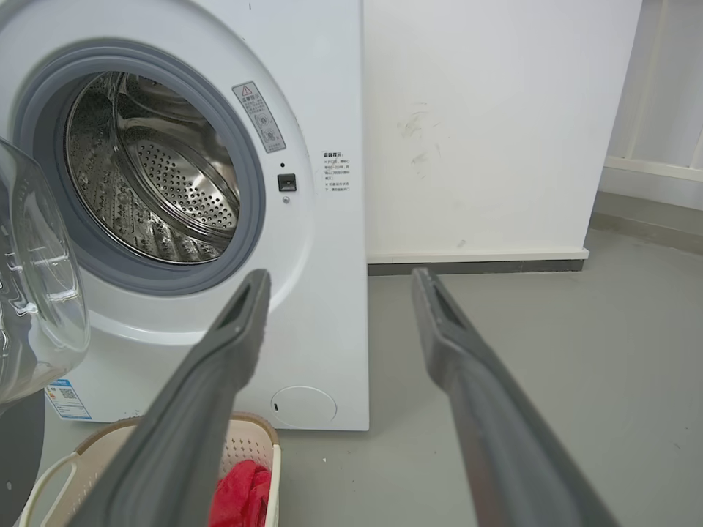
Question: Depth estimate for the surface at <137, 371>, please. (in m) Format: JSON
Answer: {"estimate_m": 0.607}

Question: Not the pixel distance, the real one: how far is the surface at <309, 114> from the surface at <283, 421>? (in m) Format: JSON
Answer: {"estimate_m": 0.523}

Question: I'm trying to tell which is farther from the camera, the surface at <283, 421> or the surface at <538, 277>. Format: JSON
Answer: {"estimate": "surface at <538, 277>"}

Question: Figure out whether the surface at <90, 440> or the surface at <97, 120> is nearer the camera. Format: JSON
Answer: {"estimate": "surface at <90, 440>"}

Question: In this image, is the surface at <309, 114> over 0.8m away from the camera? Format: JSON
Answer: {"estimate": false}

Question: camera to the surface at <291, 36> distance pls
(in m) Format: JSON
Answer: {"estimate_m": 0.368}

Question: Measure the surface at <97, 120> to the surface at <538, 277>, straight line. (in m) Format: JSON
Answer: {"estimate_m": 1.221}

